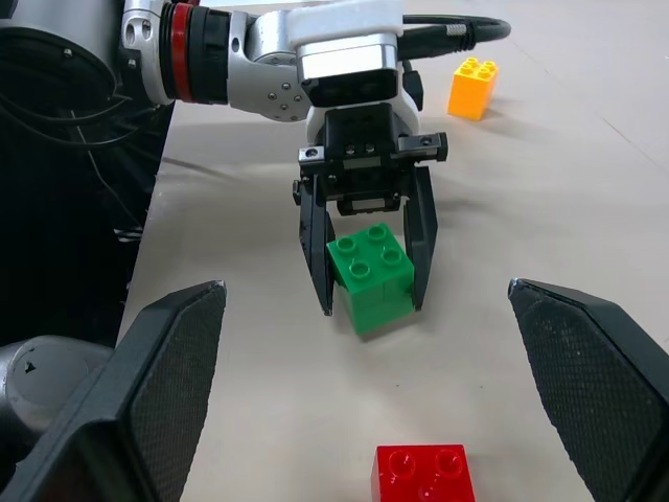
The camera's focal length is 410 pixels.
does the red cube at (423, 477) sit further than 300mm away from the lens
no
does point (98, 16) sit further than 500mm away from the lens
no
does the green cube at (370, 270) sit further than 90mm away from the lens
yes
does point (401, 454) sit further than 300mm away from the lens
no
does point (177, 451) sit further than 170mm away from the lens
no
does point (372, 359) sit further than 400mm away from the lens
no
